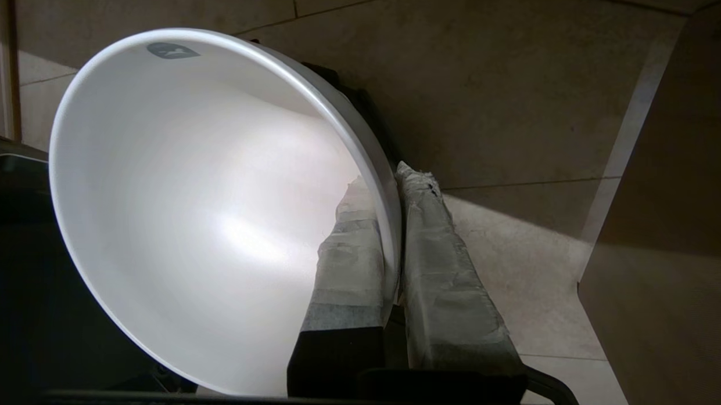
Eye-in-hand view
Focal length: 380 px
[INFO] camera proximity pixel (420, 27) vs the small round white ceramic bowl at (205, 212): small round white ceramic bowl at (205, 212)
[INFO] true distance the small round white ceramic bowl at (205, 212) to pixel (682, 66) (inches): 22.5
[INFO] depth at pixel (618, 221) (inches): 20.4
